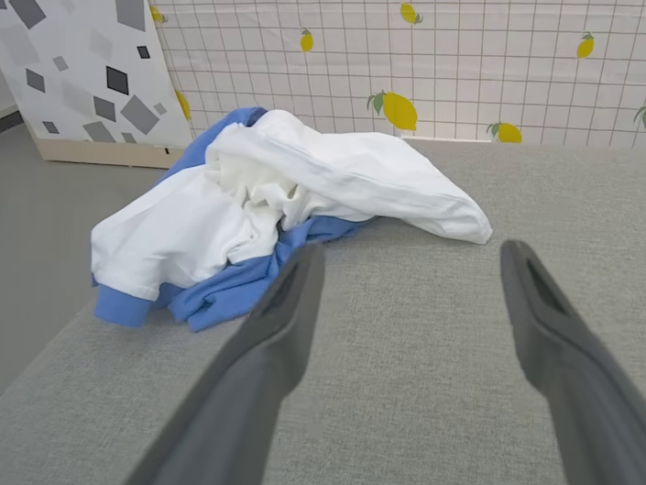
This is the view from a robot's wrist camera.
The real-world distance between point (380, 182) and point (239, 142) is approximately 0.106 m.
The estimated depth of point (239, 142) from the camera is 0.333 m.
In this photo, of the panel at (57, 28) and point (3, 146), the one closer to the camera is the panel at (57, 28).
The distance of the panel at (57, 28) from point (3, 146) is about 0.712 m.
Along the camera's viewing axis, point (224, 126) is 0.394 m out.
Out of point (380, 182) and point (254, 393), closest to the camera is point (254, 393).
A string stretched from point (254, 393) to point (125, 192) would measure 1.309 m.
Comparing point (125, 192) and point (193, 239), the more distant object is point (125, 192).
